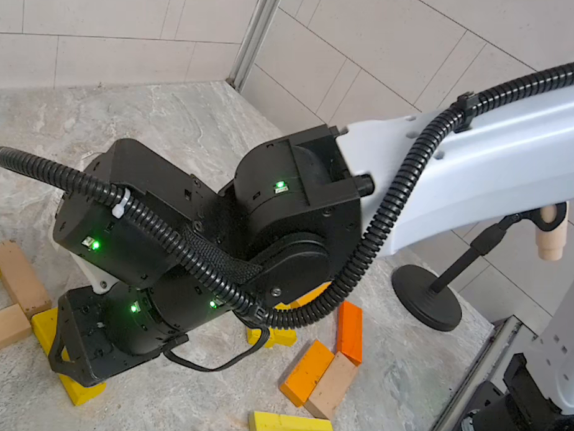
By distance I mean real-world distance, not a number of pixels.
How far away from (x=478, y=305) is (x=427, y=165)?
2.294 ft

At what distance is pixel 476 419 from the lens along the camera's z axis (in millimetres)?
538

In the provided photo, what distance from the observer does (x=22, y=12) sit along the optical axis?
1.813ft

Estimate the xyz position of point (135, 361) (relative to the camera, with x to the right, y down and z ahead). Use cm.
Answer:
(-11.1, 10.0, 28.5)

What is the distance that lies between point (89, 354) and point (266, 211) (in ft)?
0.529

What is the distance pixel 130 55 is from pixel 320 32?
1.275 ft

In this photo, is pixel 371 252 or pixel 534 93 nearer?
pixel 371 252

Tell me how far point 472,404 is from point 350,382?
0.616ft

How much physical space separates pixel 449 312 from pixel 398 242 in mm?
502

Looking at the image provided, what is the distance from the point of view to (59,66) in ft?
2.113

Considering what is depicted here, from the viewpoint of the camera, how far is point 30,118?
53.0 cm

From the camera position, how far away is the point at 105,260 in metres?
0.205

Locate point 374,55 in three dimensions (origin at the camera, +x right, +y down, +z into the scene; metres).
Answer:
(0.154, -0.280, 0.849)

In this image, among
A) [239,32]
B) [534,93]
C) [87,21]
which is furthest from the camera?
[239,32]

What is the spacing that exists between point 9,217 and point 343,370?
1.368 ft

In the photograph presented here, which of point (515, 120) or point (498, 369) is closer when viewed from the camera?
point (515, 120)

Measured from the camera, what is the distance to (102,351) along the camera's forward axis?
0.270 meters

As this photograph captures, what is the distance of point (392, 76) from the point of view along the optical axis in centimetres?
84.1

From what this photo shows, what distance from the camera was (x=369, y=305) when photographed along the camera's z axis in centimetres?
63.0

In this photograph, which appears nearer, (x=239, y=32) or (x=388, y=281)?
(x=388, y=281)

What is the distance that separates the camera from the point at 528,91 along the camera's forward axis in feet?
0.780

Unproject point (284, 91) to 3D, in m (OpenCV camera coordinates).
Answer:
(-0.015, -0.260, 0.966)

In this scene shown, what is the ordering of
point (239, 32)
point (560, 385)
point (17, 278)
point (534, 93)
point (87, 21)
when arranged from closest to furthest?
point (534, 93), point (17, 278), point (560, 385), point (87, 21), point (239, 32)
